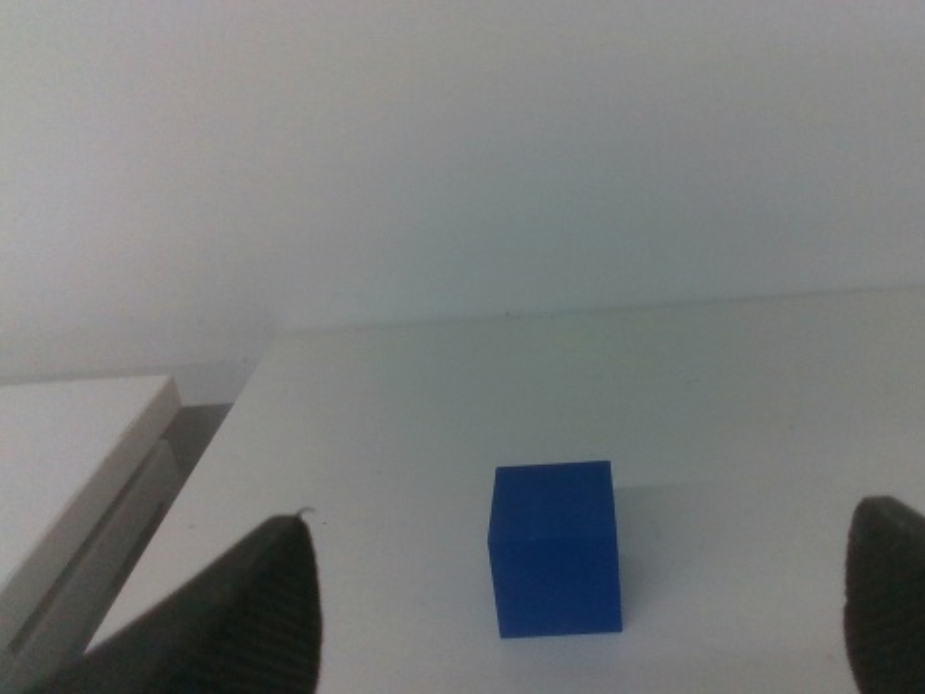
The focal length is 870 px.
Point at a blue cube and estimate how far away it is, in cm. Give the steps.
Pixel: (550, 521)
Endpoints: (548, 466), (557, 633)
Apparent size = √((557 − 548)² + (633 − 466)²) = 167 px
Real size ≈ 6.8 cm
Distance from the camera = focal length × real size / apparent size = 870 × 6.8 / 167 = 35.4 cm
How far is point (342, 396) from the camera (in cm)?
55.2
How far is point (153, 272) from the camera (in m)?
0.62
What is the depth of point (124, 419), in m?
0.54
